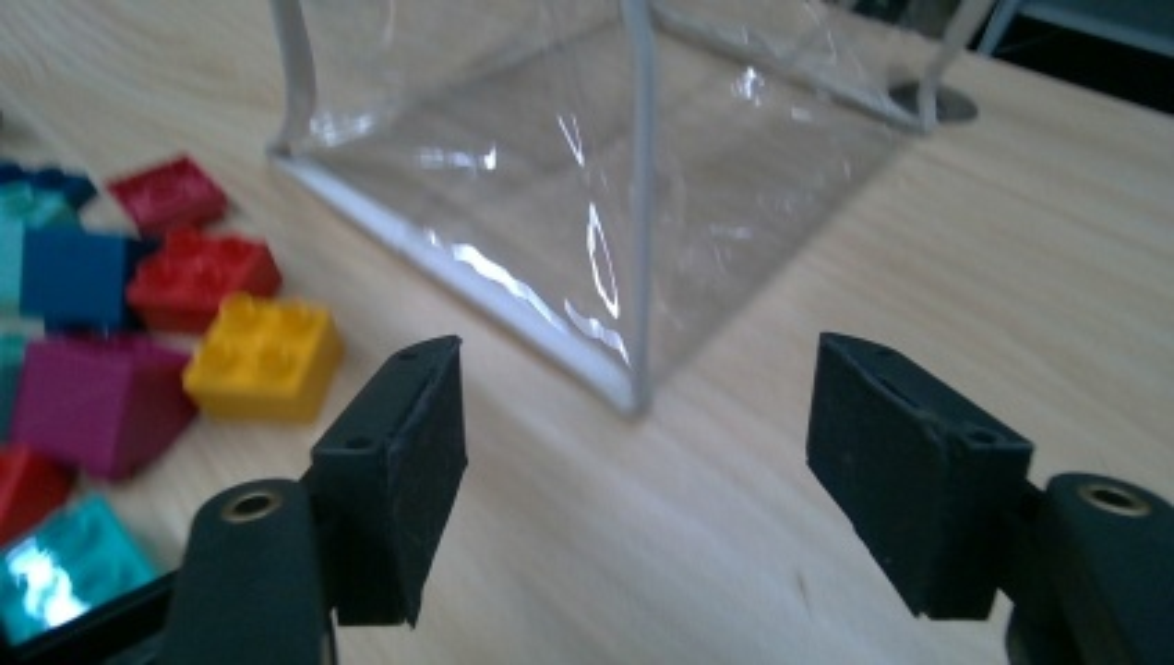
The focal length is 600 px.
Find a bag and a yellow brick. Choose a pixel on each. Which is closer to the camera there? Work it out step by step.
Bag: pixel (582, 167), depth ~ 27.3 cm
Yellow brick: pixel (267, 350), depth ~ 17.2 cm
Comparison: 17.2 < 27.3
Closer: yellow brick
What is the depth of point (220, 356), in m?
0.171
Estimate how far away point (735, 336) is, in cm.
21.1
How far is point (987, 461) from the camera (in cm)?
6.7
